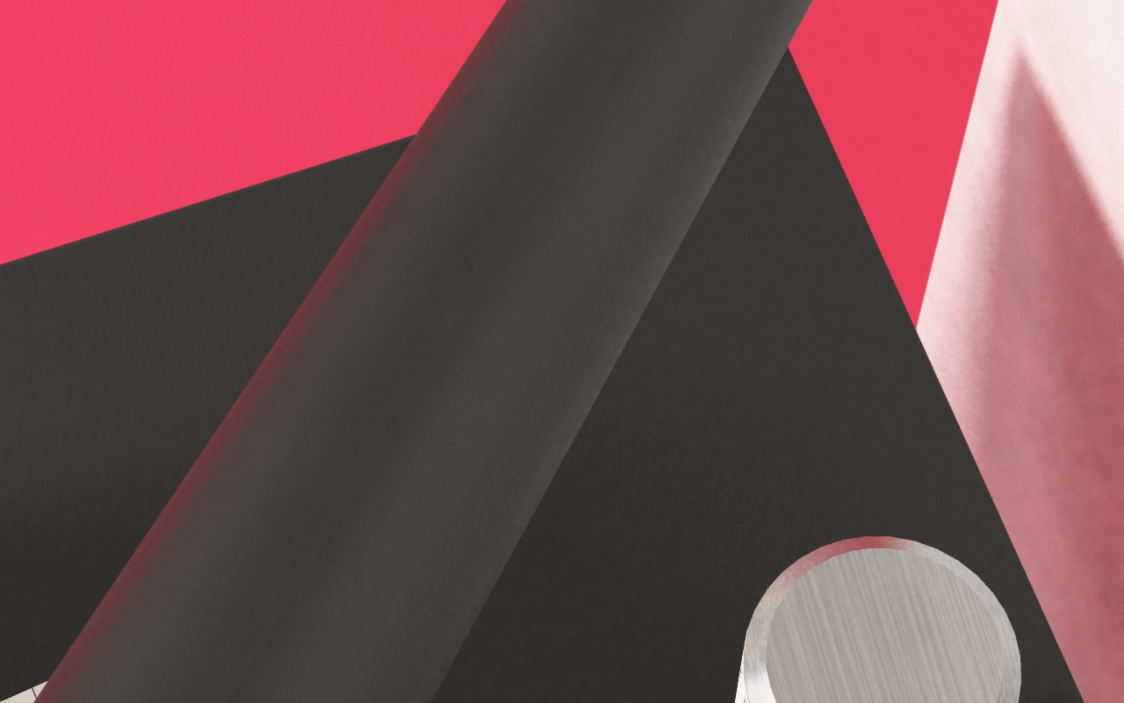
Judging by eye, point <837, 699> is 55 centimeters from the camera.
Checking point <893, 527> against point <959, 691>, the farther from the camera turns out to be point <893, 527>.
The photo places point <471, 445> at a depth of 40 centimeters.
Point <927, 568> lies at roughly 56 centimeters from the camera.
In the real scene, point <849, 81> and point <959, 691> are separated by 94 centimeters, point to point.
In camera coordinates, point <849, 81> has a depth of 147 centimeters.
